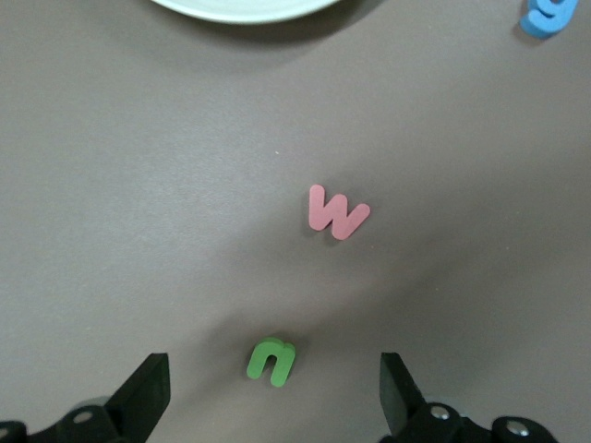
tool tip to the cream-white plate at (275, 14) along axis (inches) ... 1.0
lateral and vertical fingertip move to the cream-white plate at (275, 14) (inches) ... 0.0 left, 6.5 up
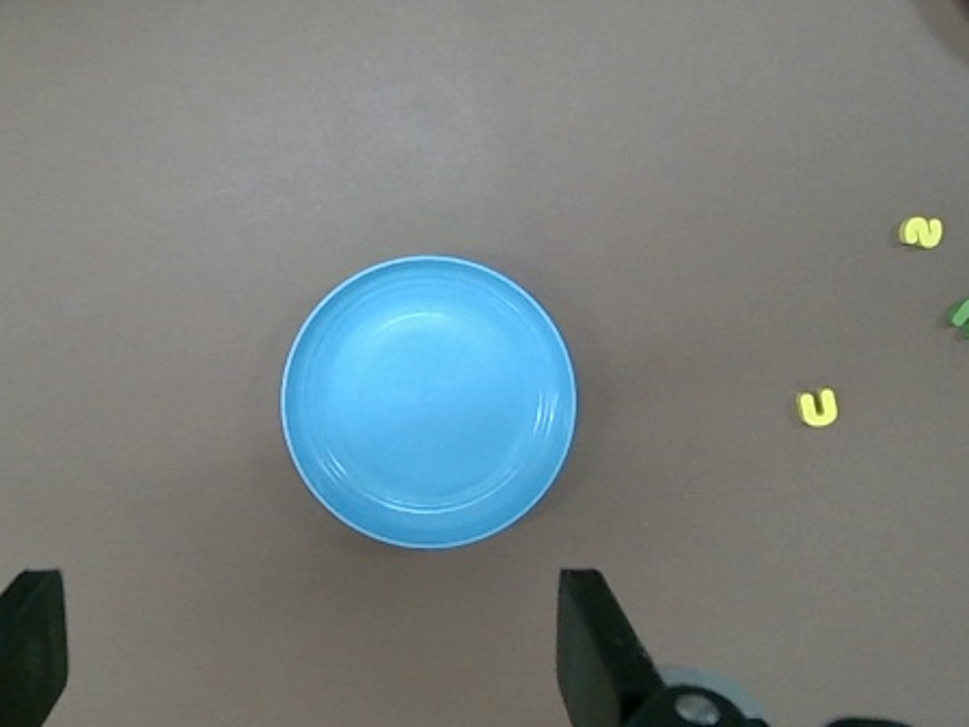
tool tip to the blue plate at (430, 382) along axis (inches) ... 16.1
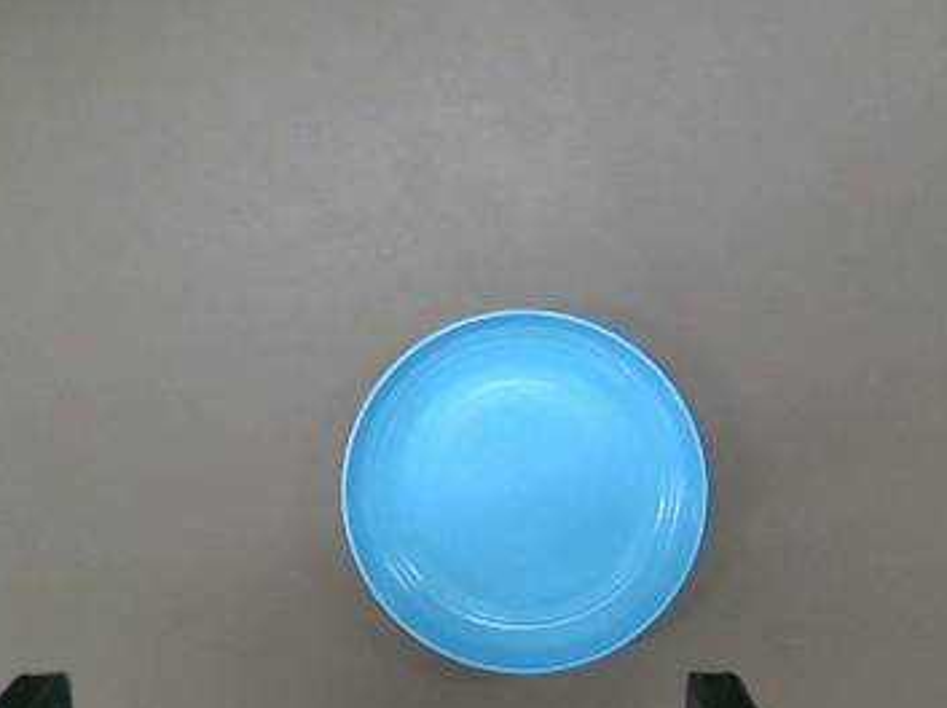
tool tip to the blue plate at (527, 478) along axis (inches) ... 16.0
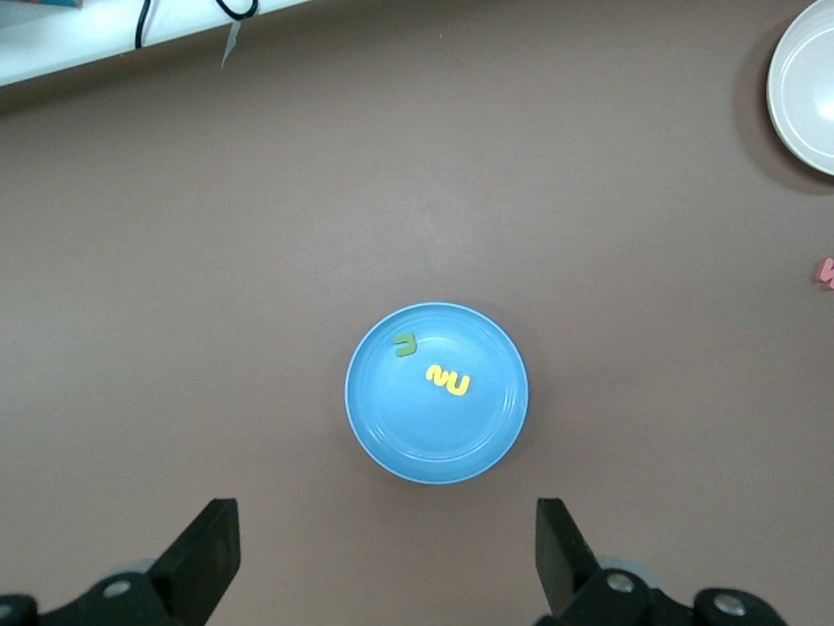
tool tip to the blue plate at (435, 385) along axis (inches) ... 15.4
